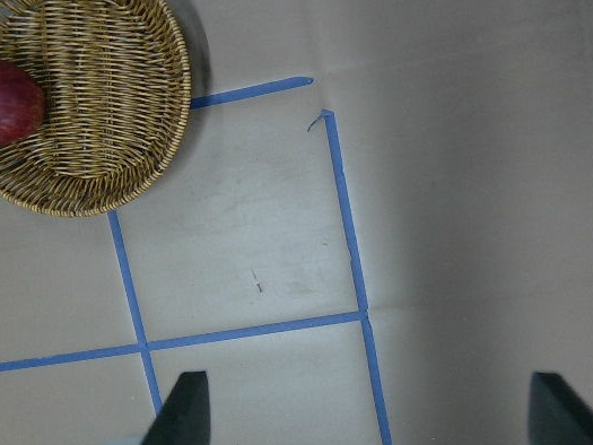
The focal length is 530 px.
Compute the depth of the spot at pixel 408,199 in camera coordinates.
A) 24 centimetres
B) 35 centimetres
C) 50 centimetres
C
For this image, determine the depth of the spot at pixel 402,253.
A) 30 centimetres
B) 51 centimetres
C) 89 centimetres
B
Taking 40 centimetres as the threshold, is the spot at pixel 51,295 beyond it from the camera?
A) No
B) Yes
B
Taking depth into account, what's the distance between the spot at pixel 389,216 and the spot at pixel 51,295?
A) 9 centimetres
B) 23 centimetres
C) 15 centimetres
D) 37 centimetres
D
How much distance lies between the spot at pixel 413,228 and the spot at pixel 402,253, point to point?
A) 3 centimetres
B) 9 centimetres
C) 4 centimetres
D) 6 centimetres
A
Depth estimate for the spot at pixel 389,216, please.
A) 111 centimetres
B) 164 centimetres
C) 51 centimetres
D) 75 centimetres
C
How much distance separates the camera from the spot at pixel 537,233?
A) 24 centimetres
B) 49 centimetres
B
